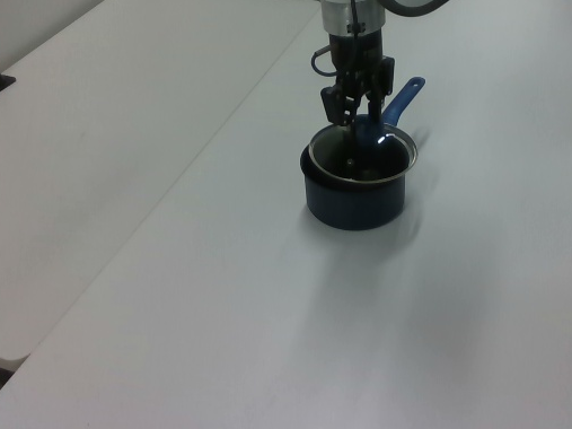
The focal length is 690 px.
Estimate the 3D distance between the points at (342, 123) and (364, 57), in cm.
10.3
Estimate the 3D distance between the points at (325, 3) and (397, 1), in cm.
14.4
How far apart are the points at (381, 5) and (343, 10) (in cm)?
5.5
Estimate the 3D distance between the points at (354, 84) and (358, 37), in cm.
6.9
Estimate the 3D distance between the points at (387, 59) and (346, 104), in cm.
9.8
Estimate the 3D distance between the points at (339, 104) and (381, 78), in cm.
11.0
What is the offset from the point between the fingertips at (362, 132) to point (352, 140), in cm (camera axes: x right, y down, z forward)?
-1.7, 1.3, -2.8
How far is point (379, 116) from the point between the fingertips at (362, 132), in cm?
3.5
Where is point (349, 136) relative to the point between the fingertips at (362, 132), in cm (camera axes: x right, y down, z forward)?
-2.3, 0.6, -3.4
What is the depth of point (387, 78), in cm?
103.4
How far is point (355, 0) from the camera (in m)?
0.894
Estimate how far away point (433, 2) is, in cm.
79.8
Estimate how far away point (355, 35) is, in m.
0.933
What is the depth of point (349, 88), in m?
0.975
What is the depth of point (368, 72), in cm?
99.4
